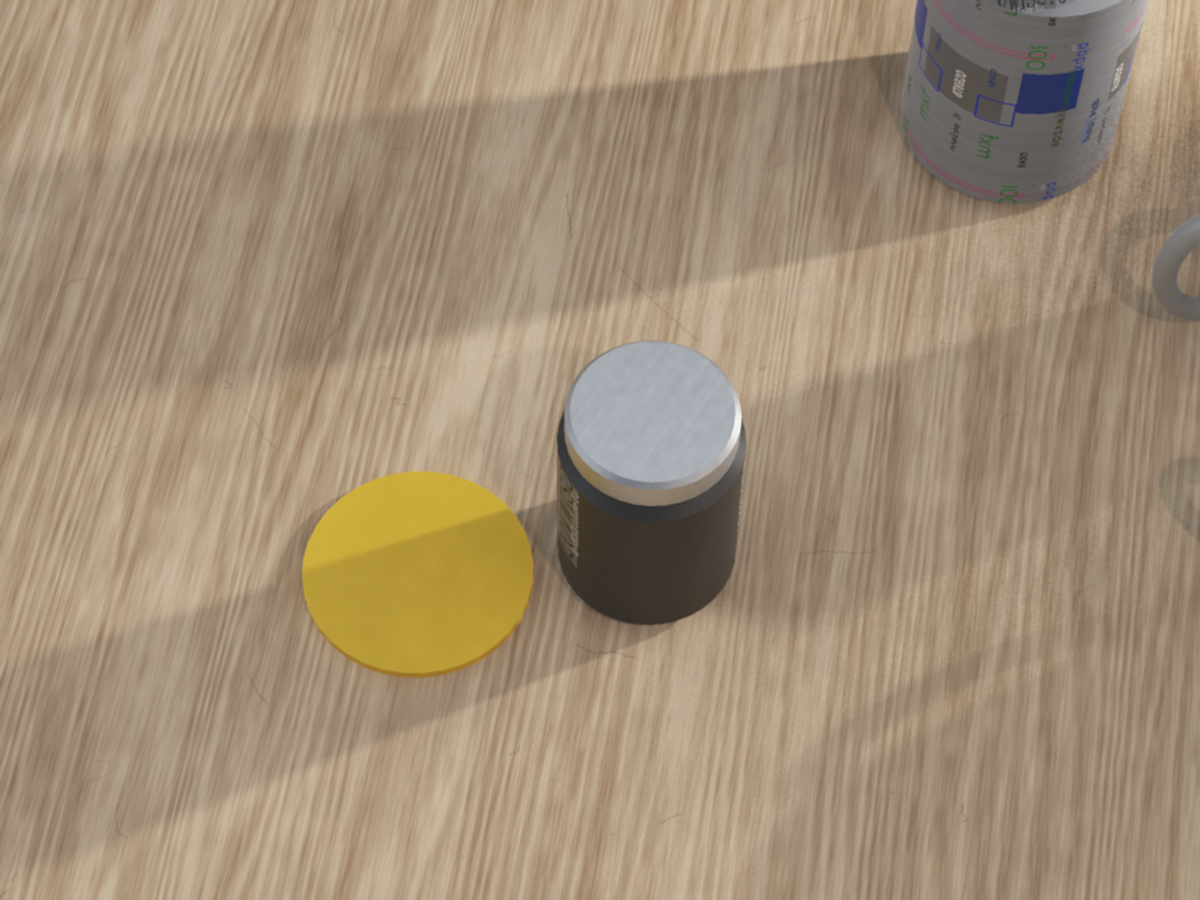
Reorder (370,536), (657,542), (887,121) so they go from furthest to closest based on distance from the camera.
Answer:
(887,121) > (370,536) > (657,542)

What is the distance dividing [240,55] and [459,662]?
1.013ft

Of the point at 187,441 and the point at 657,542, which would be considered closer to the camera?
the point at 657,542

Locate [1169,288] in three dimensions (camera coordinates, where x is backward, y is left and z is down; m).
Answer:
(-1.173, -0.220, -0.062)

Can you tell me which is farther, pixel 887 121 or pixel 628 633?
pixel 887 121

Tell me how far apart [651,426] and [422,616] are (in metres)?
0.13

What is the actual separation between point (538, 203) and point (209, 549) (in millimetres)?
207

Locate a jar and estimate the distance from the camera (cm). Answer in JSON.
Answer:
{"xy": [649, 482], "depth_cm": 106.4}

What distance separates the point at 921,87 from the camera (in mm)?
1227

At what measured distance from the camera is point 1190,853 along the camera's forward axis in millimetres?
1105

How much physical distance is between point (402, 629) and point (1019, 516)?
24.3 cm

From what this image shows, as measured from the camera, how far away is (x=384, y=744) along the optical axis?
1124mm

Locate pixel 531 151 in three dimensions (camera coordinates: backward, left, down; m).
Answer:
(-1.267, 0.029, -0.125)

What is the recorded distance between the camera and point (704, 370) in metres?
1.09

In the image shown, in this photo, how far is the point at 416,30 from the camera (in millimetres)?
1300

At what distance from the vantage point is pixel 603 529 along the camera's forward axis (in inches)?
43.00

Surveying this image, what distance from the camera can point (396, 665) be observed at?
113.7cm

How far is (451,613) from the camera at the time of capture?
3.769 feet
